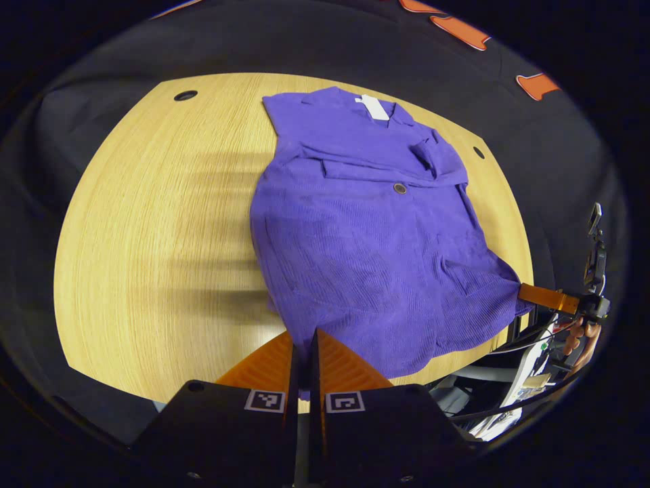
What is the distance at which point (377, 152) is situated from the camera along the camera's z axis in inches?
14.48

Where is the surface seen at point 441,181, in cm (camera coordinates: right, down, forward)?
(23.7, -14.0, 37.3)

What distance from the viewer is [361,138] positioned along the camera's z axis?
0.376 metres

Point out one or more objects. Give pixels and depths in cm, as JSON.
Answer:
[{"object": "purple garment", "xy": [371, 244], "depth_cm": 29.9}, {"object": "dull round button", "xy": [399, 188], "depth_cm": 35.0}, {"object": "wooden table", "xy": [141, 237], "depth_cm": 22.4}]

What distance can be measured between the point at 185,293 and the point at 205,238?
3.40 inches

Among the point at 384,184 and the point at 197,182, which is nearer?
the point at 197,182

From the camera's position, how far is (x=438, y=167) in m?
0.382

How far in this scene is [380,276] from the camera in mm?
273

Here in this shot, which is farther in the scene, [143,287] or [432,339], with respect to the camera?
[432,339]

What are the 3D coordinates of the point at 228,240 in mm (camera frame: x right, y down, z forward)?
(-125, -6, 261)

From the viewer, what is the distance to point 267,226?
0.273 m

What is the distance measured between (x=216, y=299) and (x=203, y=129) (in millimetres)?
345

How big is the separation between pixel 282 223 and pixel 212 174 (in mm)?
147

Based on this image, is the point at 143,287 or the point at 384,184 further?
the point at 384,184

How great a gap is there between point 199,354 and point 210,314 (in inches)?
2.57

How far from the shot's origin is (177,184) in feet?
0.862

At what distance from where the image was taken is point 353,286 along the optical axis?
258 millimetres

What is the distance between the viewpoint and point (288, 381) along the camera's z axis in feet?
0.260
